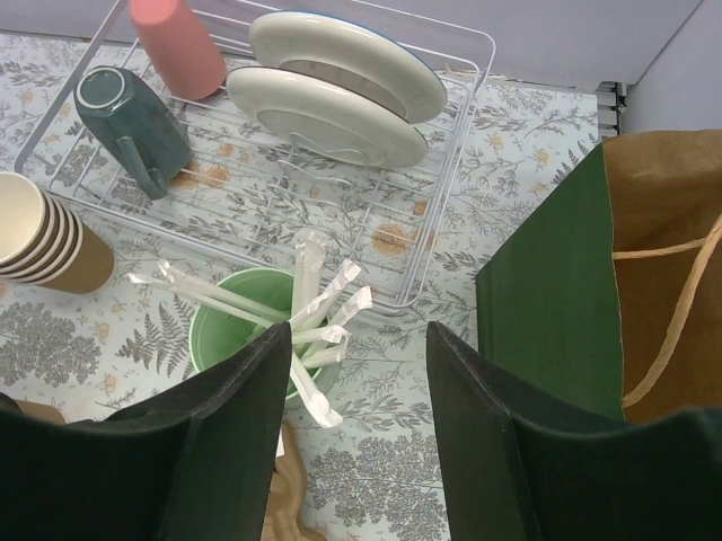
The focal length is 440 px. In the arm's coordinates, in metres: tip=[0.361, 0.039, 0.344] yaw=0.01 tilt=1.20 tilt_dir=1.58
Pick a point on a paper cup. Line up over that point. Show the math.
Paper cup: pixel (24, 205)
Where the gripper would land: (364, 395)
Error right in the picture ≈ -0.289 m
Error up in the picture ≈ 0.145 m
Picture right, in the arm's axes = (cos(yaw), sin(yaw)) = (cos(0.01), sin(0.01)) = (1.000, 0.010)
Picture up, in the arm's axes = (-sin(yaw), cos(yaw)) = (-0.010, 1.000)
Move = error right * picture right + error up * picture up = -0.289 * (1.000, 0.010) + 0.145 * (-0.010, 1.000) = (-0.290, 0.142) m
Goal = tip + move = (0.361, 0.039) + (-0.290, 0.142) = (0.071, 0.181) m
Length of the move = sqrt((-0.290)^2 + 0.142^2) = 0.323 m
Lined up before moving (within 0.02 m)? 0.323 >= 0.02, so no
